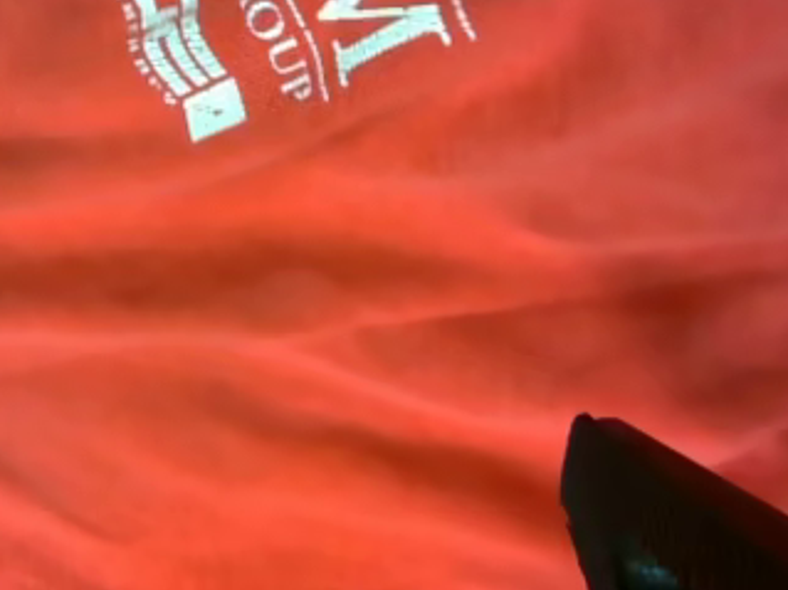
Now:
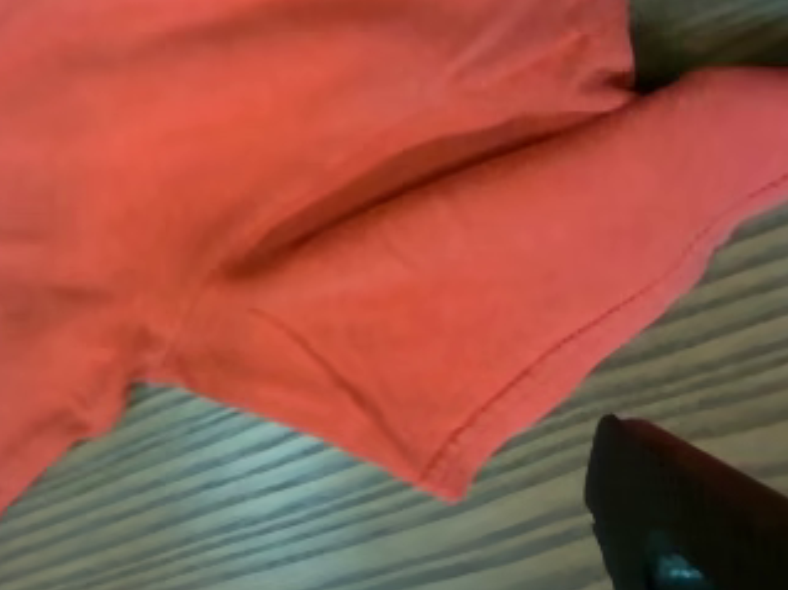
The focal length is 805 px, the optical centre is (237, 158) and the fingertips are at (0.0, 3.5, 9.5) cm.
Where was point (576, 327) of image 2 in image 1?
out of view
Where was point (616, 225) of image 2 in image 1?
out of view
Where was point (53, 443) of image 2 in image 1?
out of view
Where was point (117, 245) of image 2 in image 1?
[190, 586]
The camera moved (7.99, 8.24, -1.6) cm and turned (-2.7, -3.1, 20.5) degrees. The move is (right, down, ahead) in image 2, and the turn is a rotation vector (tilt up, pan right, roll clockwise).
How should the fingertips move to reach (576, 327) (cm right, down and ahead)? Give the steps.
In image 1: out of view, so can't triangulate
Depth by eye ≈ 22.3 cm
Right of the camera = (x − centre x) × depth ÷ focal length = (576 − 237) × 22.3 ÷ 805 = 9.4 cm
Down from the camera = (y − centre y) × depth ÷ focal length = (327 − 158) × 22.3 ÷ 805 = 4.7 cm
From the fingertips = (right, down, depth) − fingertips = (9.4, 4.7, 22.3) − (0.0, 3.5, 9.5) = (9.4, 1.2, 12.8) cm
If I closed now, would that point be between the fingertips? no
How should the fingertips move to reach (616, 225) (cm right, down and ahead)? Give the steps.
In image 1: out of view, so can't triangulate
Depth by eye ≈ 20.9 cm
Right of the camera = (x − centre x) × depth ÷ focal length = (616 − 237) × 20.9 ÷ 805 = 9.8 cm
Down from the camera = (y − centre y) × depth ÷ focal length = (225 − 158) × 20.9 ÷ 805 = 1.7 cm
From the fingertips = (right, down, depth) − fingertips = (9.8, 1.7, 20.9) − (0.0, 3.5, 9.5) = (9.8, -1.8, 11.4) cm
If I closed now, would that point be between the fingertips? no
